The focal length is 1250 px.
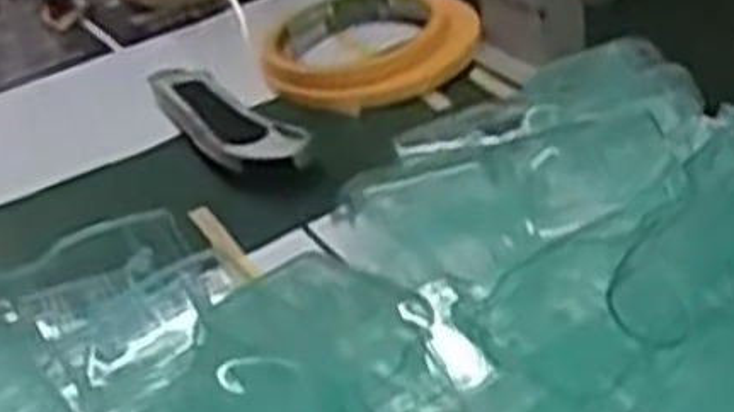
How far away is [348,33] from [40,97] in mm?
164

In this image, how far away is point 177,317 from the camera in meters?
0.40

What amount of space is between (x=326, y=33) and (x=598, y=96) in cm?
20.2

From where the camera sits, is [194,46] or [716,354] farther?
[194,46]

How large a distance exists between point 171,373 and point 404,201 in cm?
13.4

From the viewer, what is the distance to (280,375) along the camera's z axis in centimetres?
35.3

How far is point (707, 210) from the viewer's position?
376mm

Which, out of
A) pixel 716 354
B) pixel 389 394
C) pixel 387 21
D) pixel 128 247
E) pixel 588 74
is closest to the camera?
pixel 716 354

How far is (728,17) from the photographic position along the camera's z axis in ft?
2.58

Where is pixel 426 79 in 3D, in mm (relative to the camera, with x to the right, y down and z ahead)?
(29, -62, 616)

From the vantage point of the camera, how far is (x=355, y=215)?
0.47 meters

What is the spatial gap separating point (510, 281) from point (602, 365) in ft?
0.15

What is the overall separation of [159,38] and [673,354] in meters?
0.42

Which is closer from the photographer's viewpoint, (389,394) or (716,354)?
(716,354)

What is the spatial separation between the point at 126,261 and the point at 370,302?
12.7cm

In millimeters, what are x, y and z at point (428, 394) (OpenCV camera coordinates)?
(19, 58, 381)

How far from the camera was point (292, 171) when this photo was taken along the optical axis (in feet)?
1.80

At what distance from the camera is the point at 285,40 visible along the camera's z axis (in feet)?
2.19

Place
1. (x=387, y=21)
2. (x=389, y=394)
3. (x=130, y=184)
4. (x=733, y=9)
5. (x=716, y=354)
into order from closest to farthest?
(x=716, y=354)
(x=389, y=394)
(x=130, y=184)
(x=387, y=21)
(x=733, y=9)

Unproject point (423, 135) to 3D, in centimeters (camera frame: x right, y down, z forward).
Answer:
(2.3, -2.9, 51.1)

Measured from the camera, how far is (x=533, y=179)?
467 mm

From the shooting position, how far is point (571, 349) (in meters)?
0.35

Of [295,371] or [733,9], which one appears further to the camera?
[733,9]
